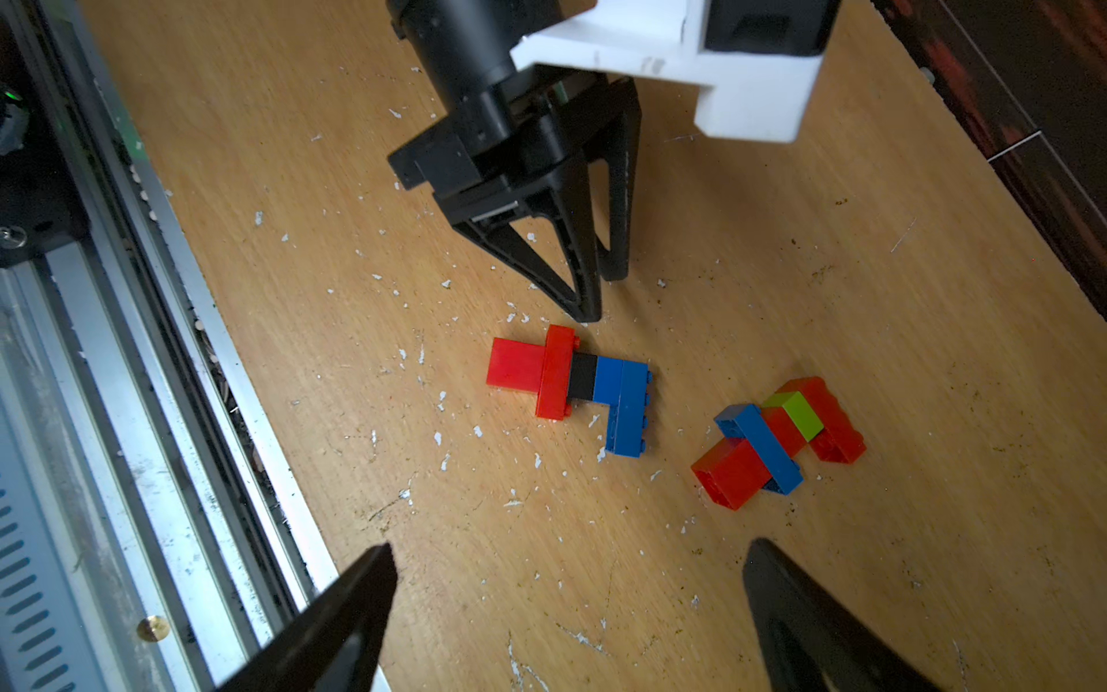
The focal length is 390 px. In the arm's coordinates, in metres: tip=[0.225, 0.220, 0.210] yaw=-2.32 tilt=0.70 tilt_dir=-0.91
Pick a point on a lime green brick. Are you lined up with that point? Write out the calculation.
Lime green brick: at (790, 399)
Where the gripper would land if lowered straight down: (524, 479)
Gap right in the picture ≈ 0.197 m
Gap up in the picture ≈ 0.057 m
Picture right, in the arm's axes = (cos(yaw), sin(yaw)) = (cos(-2.32), sin(-2.32)) = (-0.681, -0.732)
Picture up, in the arm's axes = (-sin(yaw), cos(yaw)) = (0.732, -0.681)
Move = gap right × picture right + gap up × picture up = 0.197 × (-0.681, -0.732) + 0.057 × (0.732, -0.681) = (-0.092, -0.183) m
New position = tip + move = (0.225, 0.220) + (-0.092, -0.183) = (0.133, 0.037) m
Distance to move = √((-0.092)² + (-0.183)²) = 0.205 m
Lined up (within 0.02 m)? 0.205 ≥ 0.02, so no
